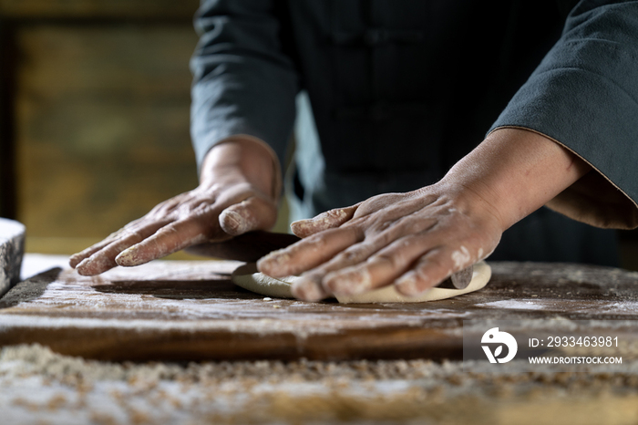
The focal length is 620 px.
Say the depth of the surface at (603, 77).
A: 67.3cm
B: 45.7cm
B
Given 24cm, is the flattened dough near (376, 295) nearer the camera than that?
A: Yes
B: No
B
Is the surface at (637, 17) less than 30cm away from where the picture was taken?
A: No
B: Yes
A
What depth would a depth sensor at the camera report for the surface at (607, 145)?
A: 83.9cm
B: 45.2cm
B
